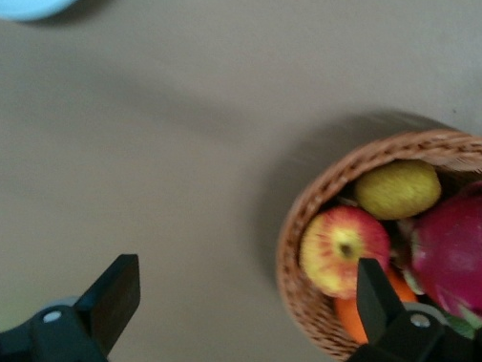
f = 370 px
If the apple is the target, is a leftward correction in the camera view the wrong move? Yes.
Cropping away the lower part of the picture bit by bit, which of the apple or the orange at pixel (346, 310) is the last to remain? The apple.
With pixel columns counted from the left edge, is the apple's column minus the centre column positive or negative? Positive.
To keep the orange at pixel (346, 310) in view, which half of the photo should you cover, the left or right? Left.
